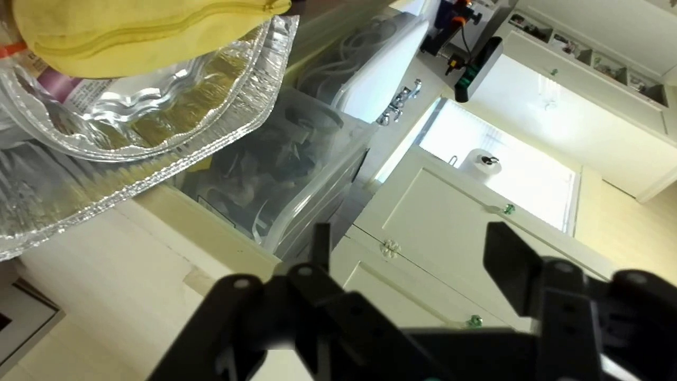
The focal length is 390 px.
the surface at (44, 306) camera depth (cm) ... 93.8
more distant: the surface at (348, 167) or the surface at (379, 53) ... surface at (379, 53)
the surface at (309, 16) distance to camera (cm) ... 119.2
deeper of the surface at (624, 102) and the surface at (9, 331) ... surface at (624, 102)
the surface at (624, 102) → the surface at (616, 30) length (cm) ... 58.5
